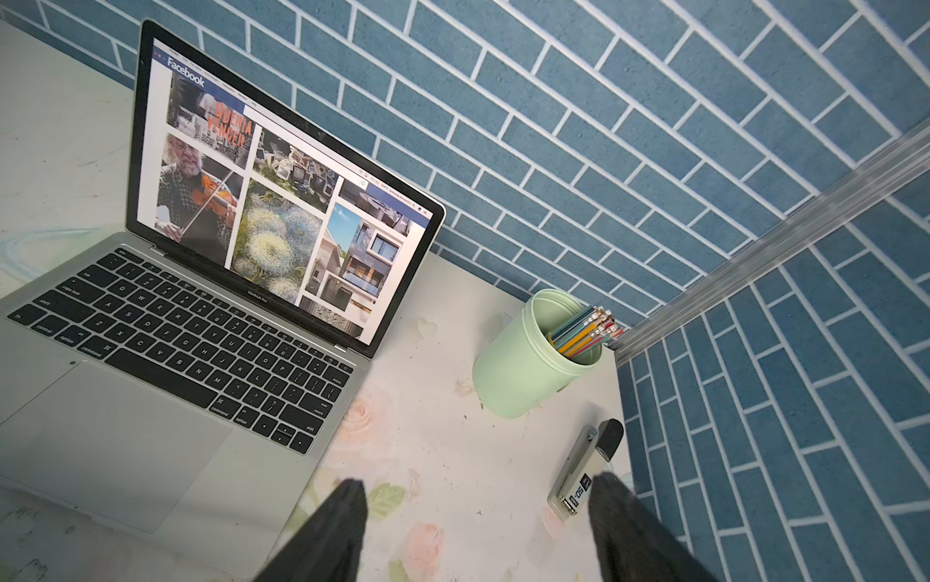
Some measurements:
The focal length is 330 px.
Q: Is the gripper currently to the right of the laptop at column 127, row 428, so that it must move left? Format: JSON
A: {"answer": true}
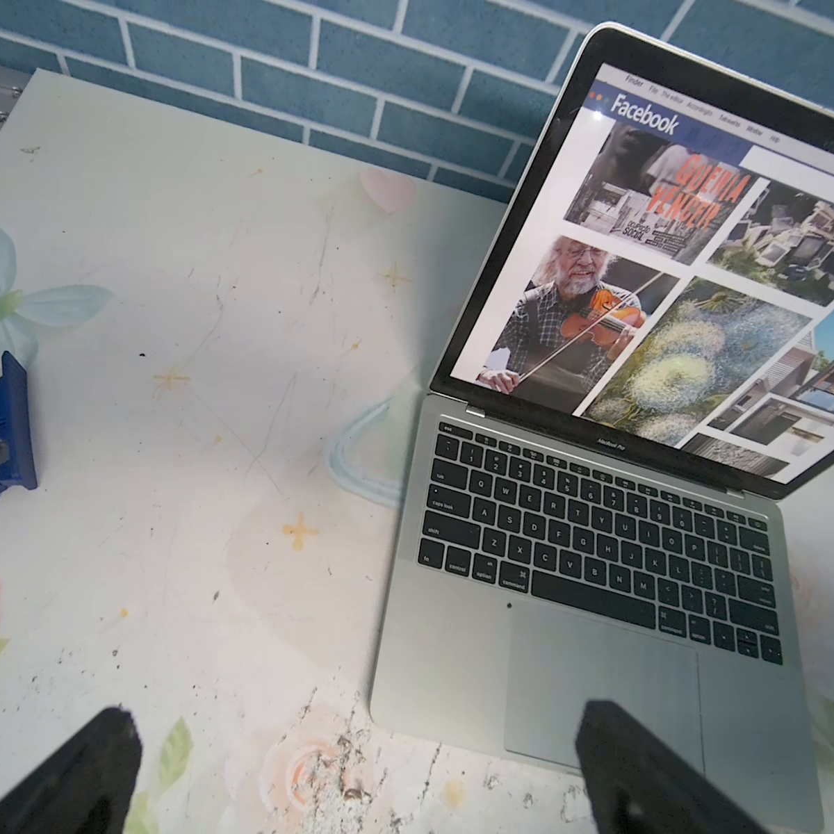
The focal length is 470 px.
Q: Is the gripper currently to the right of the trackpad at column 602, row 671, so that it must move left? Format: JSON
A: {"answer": false}
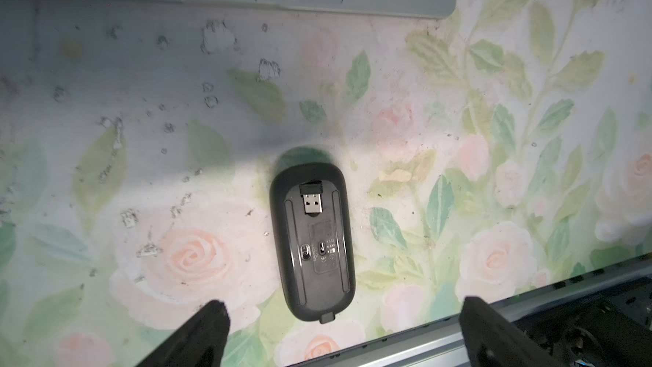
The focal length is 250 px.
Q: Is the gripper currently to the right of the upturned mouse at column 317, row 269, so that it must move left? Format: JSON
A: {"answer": true}
